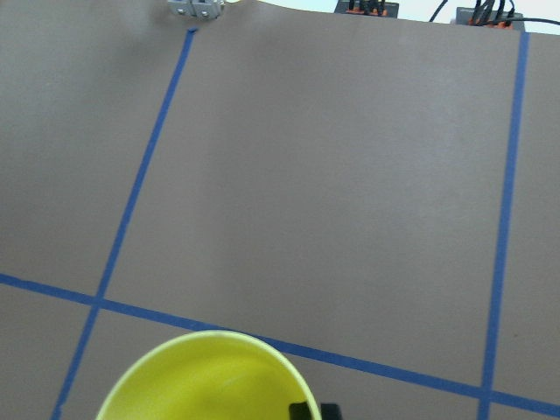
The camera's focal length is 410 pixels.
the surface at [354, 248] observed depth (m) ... 0.41
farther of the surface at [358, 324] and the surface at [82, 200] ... surface at [82, 200]
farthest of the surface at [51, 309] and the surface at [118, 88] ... surface at [118, 88]
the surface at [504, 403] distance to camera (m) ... 0.35
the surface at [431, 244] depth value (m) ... 0.40
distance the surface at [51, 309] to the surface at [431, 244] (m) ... 0.40
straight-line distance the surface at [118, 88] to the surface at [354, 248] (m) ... 0.35
